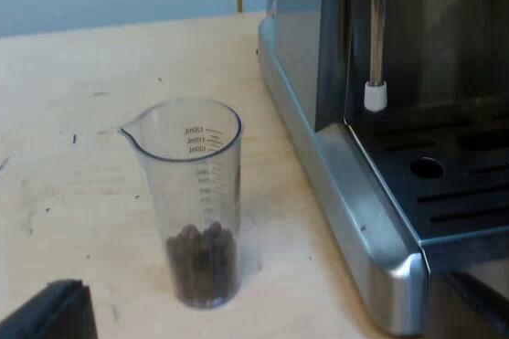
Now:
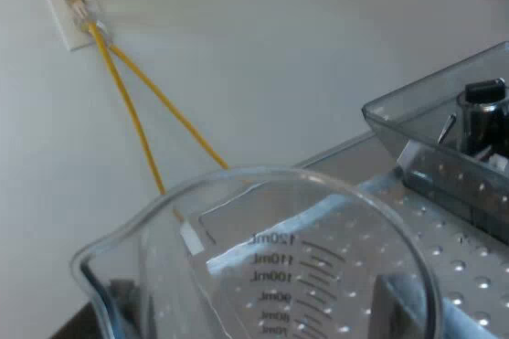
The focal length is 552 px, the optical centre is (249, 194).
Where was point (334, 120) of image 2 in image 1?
out of view
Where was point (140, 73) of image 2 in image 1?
out of view
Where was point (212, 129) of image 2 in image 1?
out of view
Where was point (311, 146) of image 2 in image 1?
out of view
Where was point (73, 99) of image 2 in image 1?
out of view
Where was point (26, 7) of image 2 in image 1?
out of view
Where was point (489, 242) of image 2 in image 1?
out of view
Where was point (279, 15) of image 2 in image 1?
out of view
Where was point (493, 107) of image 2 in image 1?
out of view
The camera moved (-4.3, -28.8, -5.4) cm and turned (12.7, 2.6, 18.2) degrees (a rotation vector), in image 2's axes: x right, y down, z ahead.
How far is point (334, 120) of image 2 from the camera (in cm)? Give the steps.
In image 1: out of view, so can't triangulate
Depth ≈ 121.5 cm
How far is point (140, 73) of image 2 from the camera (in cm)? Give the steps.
In image 1: out of view, so can't triangulate
Depth ≈ 99.1 cm
